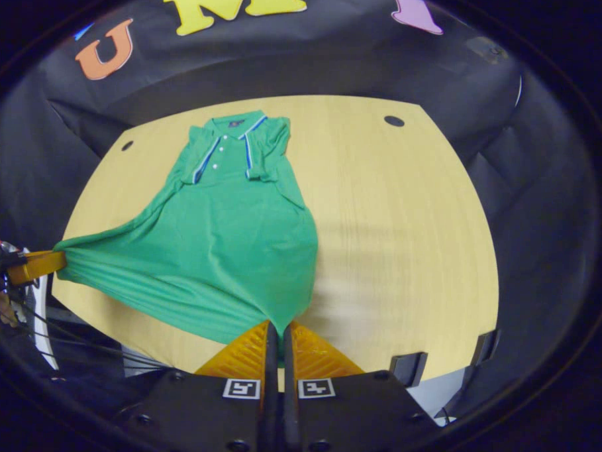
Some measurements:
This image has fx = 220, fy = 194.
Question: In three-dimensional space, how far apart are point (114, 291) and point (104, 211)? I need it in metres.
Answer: 0.291 metres

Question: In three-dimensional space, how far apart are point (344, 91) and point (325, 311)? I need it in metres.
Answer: 0.646 metres

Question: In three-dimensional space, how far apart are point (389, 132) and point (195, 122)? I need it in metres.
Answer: 0.535 metres

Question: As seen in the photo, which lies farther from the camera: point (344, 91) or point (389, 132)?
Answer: Point (344, 91)

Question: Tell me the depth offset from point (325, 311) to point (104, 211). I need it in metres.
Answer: 0.105 metres

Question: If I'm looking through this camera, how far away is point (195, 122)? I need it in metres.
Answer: 0.505 metres

